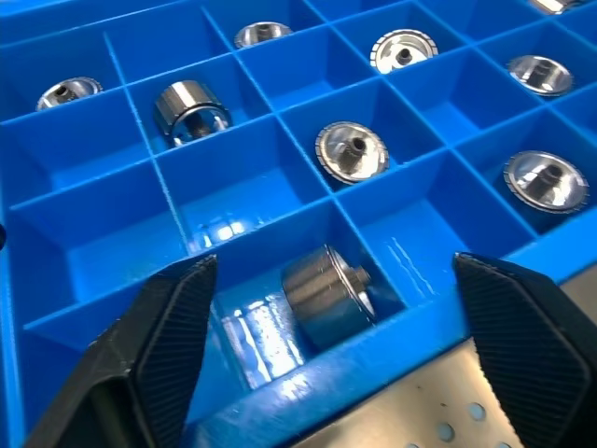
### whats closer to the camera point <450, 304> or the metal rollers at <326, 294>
point <450, 304>

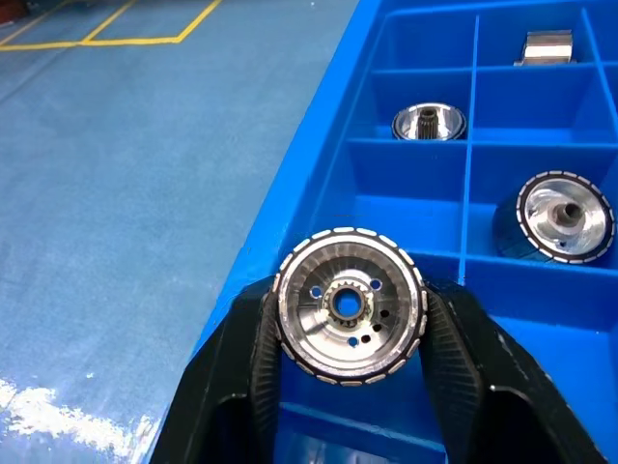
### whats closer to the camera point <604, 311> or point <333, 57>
point <604, 311>

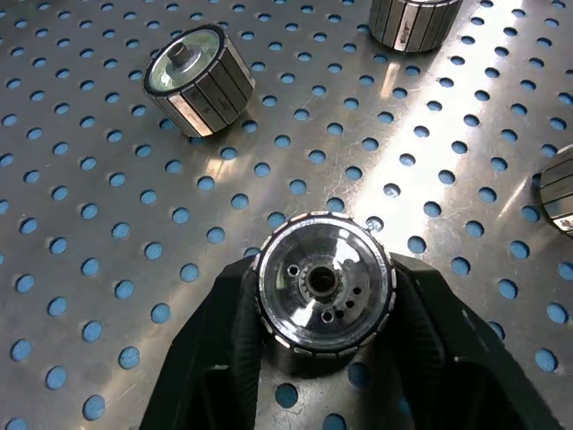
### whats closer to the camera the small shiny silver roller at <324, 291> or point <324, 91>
small shiny silver roller at <324, 291>

